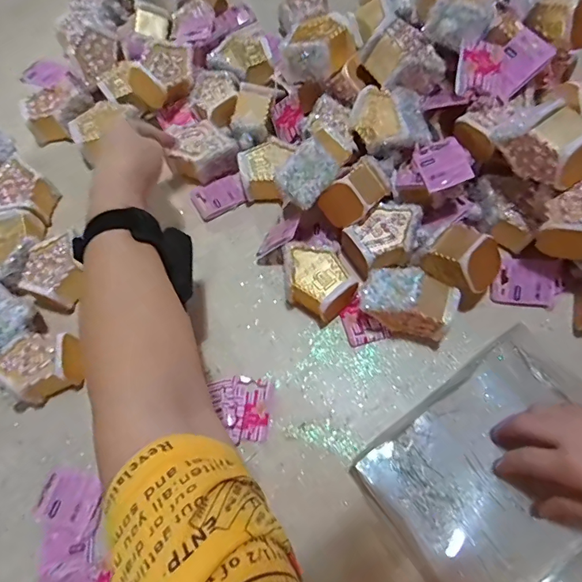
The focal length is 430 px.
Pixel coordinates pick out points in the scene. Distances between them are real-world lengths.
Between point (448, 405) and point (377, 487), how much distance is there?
0.340 ft

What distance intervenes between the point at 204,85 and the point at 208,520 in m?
0.505

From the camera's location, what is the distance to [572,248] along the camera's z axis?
39.7cm

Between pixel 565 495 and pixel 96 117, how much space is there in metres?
0.632

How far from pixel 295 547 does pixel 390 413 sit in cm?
14.8

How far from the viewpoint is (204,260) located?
499 mm

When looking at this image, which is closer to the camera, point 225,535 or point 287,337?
point 225,535

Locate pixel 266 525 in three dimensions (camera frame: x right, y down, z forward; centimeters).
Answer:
(-1.2, 11.4, 21.1)

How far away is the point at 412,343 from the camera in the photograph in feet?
1.475

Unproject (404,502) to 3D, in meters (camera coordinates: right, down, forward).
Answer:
(0.103, 0.192, 0.392)

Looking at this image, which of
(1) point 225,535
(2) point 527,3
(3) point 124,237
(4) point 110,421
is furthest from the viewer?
(2) point 527,3

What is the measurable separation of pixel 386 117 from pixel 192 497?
0.398m

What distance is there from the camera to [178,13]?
23.67 inches

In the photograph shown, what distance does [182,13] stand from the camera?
60.1 centimetres

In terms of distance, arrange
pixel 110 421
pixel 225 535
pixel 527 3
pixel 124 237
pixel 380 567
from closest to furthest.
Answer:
1. pixel 225 535
2. pixel 110 421
3. pixel 124 237
4. pixel 380 567
5. pixel 527 3

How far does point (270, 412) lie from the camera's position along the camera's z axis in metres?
0.431

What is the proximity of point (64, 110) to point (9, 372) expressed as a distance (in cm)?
33.9

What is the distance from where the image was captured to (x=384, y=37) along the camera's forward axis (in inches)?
17.19

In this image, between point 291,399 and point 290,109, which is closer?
point 291,399

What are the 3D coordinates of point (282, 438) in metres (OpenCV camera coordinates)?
(-0.008, 0.144, 0.424)

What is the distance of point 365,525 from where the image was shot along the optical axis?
0.393m

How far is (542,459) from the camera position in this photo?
1.111 ft

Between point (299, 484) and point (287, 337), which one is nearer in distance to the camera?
point (299, 484)
